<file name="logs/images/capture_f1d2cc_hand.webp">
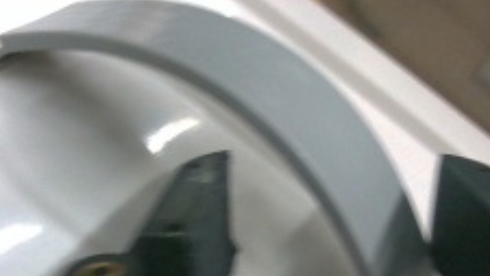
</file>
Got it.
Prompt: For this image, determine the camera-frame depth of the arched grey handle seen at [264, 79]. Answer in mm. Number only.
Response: 77

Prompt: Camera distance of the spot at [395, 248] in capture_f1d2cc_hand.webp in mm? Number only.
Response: 79

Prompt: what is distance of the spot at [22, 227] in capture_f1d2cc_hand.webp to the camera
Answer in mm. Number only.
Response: 110

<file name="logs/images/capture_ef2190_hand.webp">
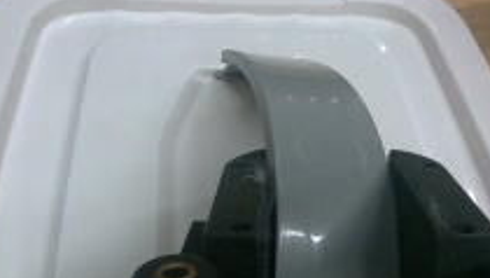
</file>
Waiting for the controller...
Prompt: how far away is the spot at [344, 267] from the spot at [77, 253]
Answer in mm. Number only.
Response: 97

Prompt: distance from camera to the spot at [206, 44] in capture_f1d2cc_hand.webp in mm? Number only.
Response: 80

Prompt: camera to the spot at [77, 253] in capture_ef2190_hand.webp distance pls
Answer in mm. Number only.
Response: 154

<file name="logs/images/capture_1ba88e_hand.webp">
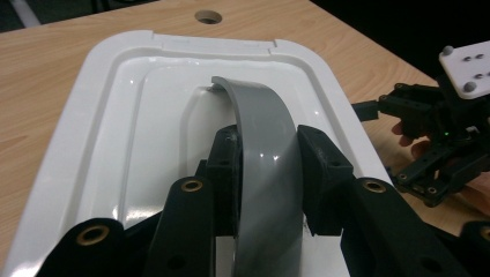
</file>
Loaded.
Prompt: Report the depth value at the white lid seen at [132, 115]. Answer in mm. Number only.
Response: 134

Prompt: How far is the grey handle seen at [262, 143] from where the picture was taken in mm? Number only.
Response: 88

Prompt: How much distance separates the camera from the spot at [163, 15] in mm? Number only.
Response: 438

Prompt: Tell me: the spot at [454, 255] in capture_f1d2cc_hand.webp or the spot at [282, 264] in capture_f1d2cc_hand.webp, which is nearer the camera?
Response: spot at [454, 255] in capture_f1d2cc_hand.webp

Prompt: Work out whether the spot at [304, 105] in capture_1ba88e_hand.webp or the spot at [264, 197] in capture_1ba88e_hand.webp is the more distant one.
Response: spot at [304, 105] in capture_1ba88e_hand.webp

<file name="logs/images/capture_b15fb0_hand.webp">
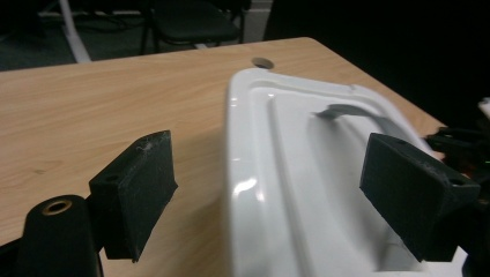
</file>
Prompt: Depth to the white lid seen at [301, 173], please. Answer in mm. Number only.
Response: 163

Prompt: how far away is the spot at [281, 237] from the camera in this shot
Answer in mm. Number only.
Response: 128

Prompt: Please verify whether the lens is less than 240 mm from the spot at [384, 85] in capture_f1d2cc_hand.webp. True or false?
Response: True

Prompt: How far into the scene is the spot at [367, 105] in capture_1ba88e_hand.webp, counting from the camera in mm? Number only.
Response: 270

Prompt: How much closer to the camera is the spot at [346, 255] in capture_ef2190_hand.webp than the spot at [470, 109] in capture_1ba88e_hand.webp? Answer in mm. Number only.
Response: 106

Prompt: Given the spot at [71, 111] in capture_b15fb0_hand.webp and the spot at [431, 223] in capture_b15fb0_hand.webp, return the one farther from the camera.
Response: spot at [71, 111] in capture_b15fb0_hand.webp

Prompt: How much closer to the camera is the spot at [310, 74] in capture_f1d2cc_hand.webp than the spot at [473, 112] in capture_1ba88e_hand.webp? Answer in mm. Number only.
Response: 108

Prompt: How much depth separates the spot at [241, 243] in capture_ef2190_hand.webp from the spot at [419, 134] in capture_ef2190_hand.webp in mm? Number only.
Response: 118

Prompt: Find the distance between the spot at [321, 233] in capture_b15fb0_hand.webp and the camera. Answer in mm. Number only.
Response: 137

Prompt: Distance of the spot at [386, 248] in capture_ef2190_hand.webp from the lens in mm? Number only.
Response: 88

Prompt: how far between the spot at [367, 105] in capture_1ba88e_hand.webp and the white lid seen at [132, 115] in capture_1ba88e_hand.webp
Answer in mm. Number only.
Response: 236

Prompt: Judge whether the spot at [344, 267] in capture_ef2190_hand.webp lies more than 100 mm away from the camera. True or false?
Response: False

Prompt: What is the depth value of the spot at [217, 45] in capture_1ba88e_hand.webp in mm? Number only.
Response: 188

